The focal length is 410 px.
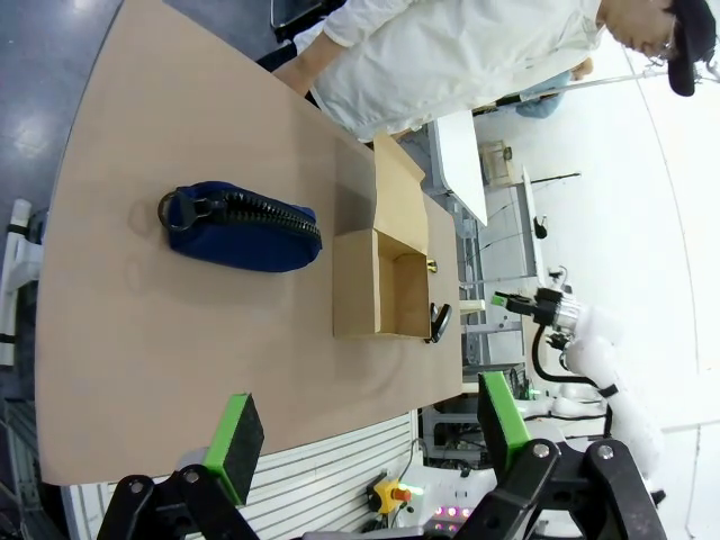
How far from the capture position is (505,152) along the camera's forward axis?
13.941 feet

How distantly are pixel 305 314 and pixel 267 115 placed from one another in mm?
328

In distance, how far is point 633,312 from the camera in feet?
11.66

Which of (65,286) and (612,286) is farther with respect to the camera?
(612,286)

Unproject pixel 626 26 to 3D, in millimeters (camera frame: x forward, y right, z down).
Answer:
(593, 545, -512)

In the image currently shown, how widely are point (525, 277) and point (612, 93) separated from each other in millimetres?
2654

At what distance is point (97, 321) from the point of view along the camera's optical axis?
353 mm

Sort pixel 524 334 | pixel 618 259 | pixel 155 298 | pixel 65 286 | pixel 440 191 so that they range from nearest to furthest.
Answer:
pixel 65 286, pixel 155 298, pixel 440 191, pixel 524 334, pixel 618 259

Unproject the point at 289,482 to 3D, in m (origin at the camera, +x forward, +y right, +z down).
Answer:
(0.741, -0.143, 0.416)

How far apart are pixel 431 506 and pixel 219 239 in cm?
98.2

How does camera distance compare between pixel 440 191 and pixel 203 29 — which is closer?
pixel 203 29

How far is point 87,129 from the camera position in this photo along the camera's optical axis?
34.9 centimetres

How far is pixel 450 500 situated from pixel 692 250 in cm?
400.7

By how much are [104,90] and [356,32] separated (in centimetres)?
49.9

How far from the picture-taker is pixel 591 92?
4.05 m

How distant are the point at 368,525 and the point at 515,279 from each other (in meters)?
3.35

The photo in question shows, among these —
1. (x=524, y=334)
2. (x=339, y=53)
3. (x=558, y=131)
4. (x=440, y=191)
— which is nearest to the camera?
(x=339, y=53)

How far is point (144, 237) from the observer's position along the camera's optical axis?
41.2 cm

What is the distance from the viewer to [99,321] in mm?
355

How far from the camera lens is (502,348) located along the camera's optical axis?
11.969 feet

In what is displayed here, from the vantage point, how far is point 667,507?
2875 mm

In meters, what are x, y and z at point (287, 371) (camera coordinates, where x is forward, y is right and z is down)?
(0.594, -0.110, 0.144)

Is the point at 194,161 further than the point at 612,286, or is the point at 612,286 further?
the point at 612,286
